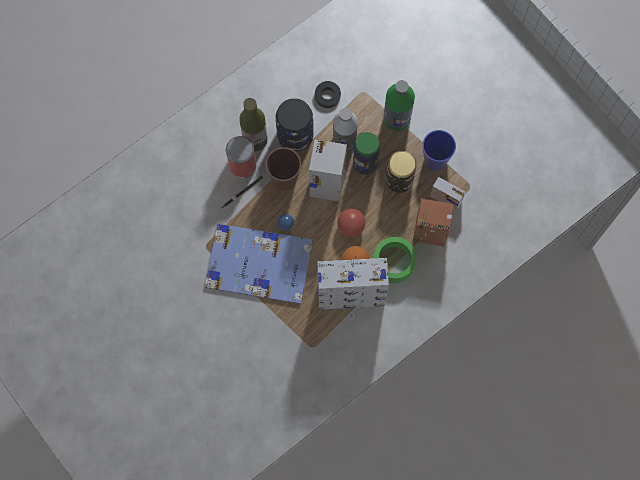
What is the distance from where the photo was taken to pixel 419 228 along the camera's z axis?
2.845m

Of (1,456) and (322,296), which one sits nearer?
(322,296)

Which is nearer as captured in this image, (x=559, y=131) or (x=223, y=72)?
(x=559, y=131)

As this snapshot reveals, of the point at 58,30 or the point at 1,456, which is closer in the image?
the point at 1,456

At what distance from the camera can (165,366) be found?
9.435ft

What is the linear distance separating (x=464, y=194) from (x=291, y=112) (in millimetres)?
447

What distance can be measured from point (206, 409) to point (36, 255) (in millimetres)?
549

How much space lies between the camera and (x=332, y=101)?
3.031m

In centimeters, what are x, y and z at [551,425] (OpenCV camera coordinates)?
(67.1, 53.8, 361.6)

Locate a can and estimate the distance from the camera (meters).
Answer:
[241,156], 2.885 meters

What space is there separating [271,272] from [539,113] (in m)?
0.763

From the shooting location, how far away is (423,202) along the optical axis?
2.841m

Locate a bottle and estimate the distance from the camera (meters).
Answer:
[345,127], 2.891 meters

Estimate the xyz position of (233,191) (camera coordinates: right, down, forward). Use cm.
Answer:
(-20.7, -11.6, 299.0)

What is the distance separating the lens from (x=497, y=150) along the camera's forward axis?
301.6 cm

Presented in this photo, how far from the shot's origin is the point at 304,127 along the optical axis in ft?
9.475

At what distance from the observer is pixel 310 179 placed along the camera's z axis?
9.375ft

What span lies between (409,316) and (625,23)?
1.561m

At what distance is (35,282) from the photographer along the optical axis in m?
2.930
